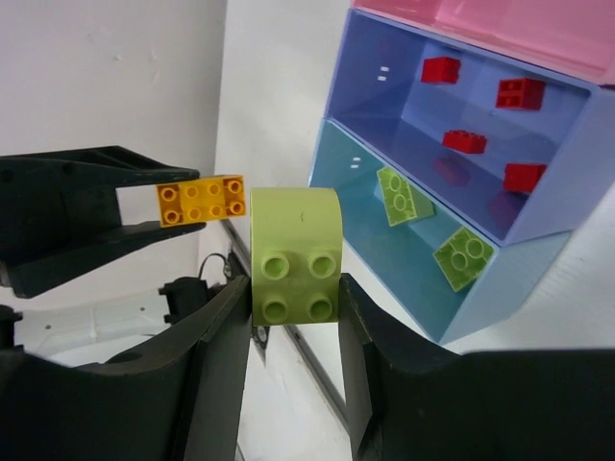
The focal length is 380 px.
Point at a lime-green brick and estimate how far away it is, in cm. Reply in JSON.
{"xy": [298, 239], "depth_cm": 13.1}
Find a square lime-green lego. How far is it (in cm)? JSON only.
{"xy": [464, 254], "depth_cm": 25.0}
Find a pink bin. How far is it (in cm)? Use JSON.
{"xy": [562, 36], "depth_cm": 20.3}
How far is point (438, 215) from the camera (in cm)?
29.4
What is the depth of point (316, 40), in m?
0.41
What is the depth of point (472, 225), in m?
0.19
